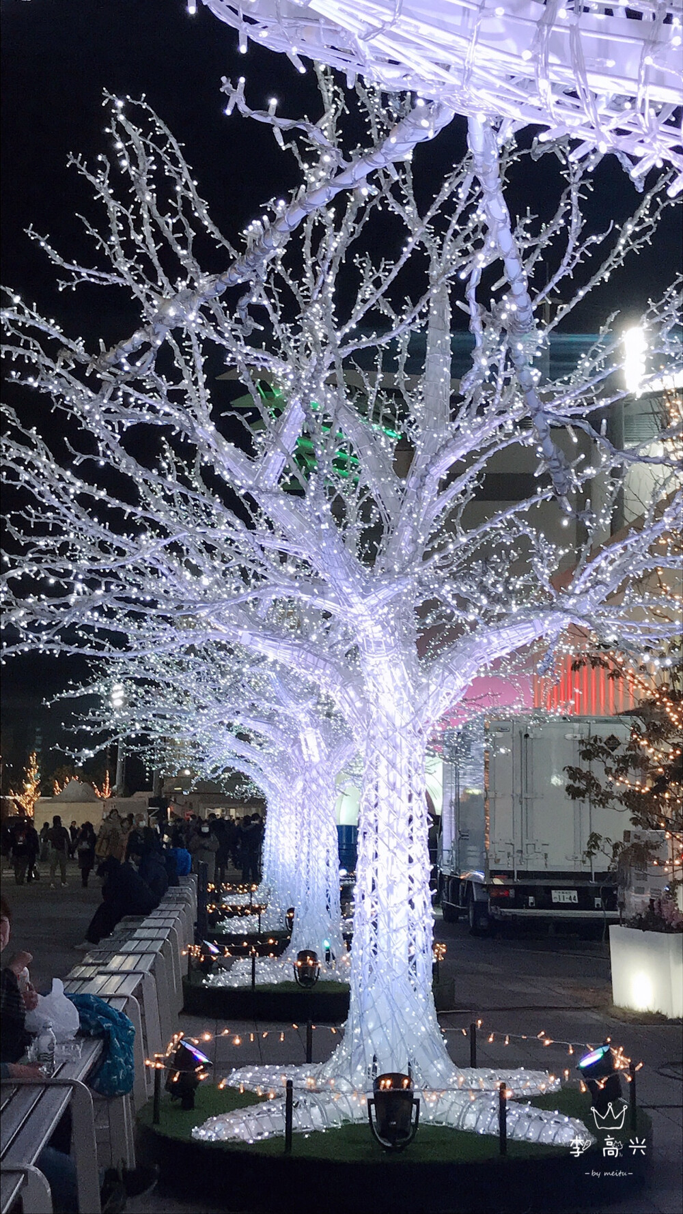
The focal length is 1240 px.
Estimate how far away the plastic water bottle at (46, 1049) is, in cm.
577.0
